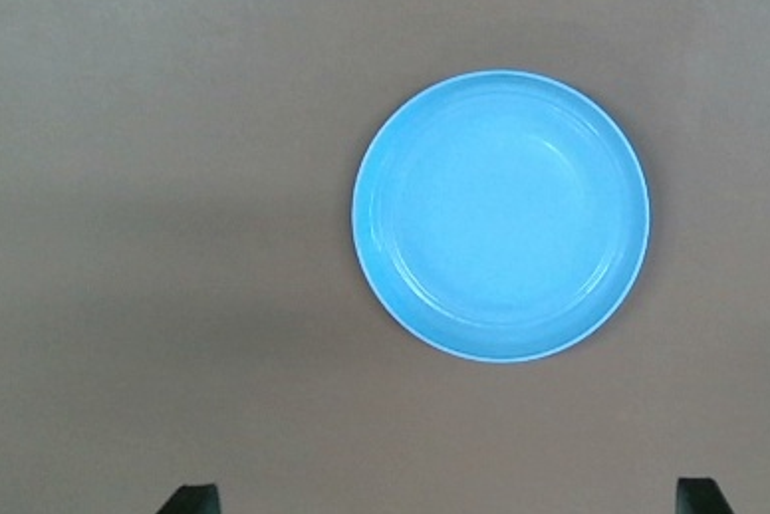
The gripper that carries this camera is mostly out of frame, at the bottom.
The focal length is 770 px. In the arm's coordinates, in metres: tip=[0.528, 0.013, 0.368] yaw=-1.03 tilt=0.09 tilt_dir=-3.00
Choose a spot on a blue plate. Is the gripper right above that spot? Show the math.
Blue plate: at (503, 209)
Spot straight below the gripper: (505, 208)
Error right in the picture ≈ -0.002 m
Error up in the picture ≈ -0.001 m
Picture right, in the arm's axes = (cos(yaw), sin(yaw)) = (cos(-1.03), sin(-1.03)) = (0.515, -0.857)
Picture up, in the arm's axes = (-sin(yaw), cos(yaw)) = (0.857, 0.515)
Move = error right * picture right + error up * picture up = -0.002 * (0.515, -0.857) + (-0.001) * (0.857, 0.515) = (-0.002, 0.001) m
Goal = tip + move = (0.528, 0.013) + (-0.002, 0.001) = (0.526, 0.014) m
Length of the move = sqrt((-0.002)^2 + 0.001^2) = 0.002 m
Lined up (within 0.02 m)? 0.002 < 0.02, so yes
